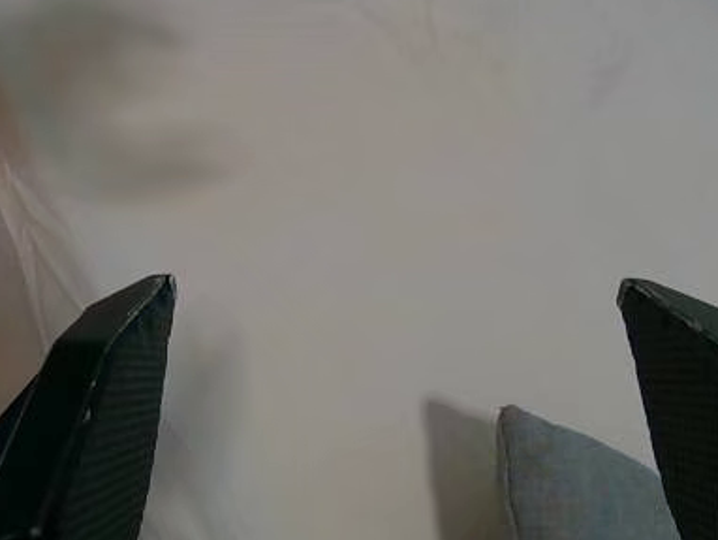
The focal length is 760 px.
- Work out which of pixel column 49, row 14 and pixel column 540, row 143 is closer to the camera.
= pixel column 49, row 14
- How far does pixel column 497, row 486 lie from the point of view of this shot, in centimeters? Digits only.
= 34.4
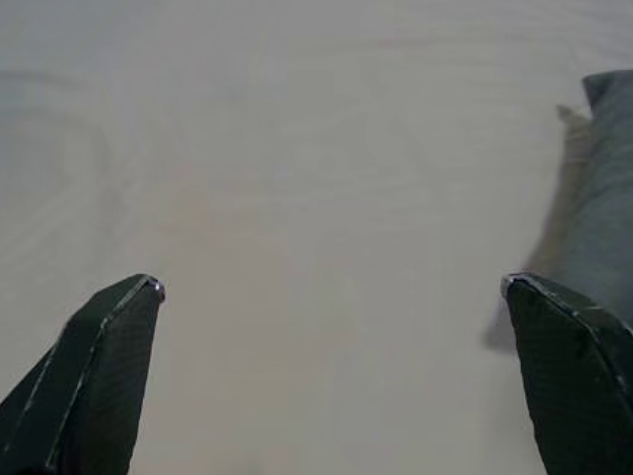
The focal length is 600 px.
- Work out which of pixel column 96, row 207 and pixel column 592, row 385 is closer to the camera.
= pixel column 592, row 385
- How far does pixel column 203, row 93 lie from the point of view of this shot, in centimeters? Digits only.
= 56.8
